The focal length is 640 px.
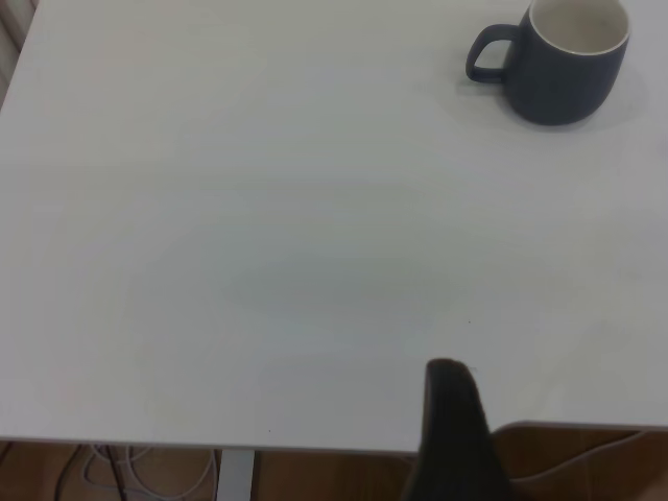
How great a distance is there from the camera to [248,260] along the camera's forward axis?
518mm

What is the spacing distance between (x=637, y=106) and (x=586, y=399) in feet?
0.903

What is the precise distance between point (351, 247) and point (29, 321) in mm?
256

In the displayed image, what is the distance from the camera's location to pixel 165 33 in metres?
0.618

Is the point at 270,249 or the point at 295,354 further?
the point at 270,249

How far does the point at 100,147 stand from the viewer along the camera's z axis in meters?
0.564

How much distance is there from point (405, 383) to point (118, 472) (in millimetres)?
1359

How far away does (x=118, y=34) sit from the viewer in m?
0.617

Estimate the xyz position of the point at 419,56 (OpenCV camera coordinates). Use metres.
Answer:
(0.073, -0.189, 0.604)

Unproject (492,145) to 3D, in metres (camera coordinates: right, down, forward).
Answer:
(0.132, -0.099, 0.562)

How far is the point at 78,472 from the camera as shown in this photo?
4.361 feet

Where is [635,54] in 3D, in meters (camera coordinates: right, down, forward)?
(0.274, -0.190, 0.602)

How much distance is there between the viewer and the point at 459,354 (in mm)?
484

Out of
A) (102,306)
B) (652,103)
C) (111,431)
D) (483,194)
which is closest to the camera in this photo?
(111,431)

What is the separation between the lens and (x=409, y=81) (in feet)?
1.942

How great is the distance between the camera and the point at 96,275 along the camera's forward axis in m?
0.513

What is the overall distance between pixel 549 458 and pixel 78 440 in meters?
1.109

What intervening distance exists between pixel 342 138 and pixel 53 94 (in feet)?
0.878

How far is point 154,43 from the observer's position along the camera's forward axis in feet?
2.010

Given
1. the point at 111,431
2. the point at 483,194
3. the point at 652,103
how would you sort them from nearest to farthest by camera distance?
the point at 111,431 → the point at 483,194 → the point at 652,103

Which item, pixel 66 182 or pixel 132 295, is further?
pixel 66 182

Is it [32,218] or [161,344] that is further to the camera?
[32,218]

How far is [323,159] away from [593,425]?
30.1 centimetres
